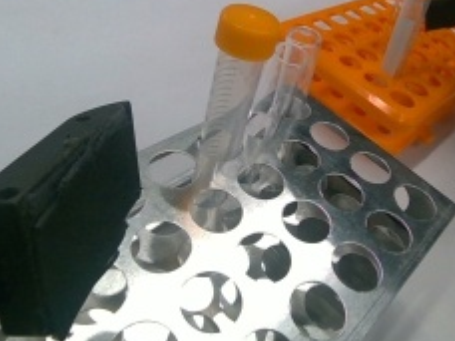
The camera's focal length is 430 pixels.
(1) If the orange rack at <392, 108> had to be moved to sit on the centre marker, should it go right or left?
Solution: Left
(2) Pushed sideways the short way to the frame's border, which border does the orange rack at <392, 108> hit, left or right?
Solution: Right
